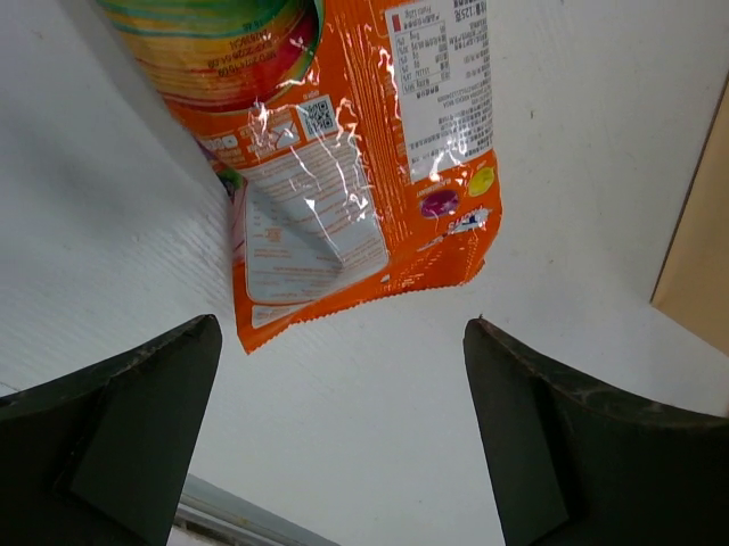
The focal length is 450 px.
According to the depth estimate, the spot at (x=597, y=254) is 28.0 cm from the camera.
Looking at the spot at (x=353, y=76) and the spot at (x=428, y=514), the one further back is the spot at (x=428, y=514).
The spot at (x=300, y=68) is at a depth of 13.8 cm.
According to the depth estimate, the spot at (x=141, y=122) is 16.2 cm from the camera.
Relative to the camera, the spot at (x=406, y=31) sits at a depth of 14.7 cm.
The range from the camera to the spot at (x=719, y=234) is 26.6 cm.
